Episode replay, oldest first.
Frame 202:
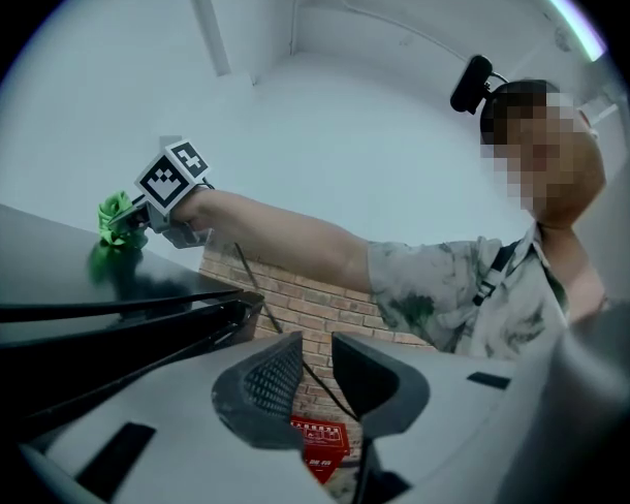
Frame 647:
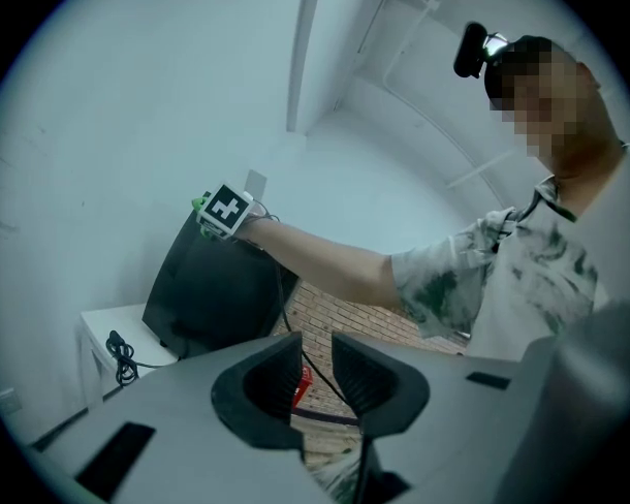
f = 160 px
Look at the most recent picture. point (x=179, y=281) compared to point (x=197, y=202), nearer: Point (x=197, y=202).
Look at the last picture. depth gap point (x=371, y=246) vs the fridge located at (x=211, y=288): 0.907 m.
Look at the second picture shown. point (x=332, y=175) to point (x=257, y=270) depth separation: 0.929 m.
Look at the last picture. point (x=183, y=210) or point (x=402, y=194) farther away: Point (x=402, y=194).
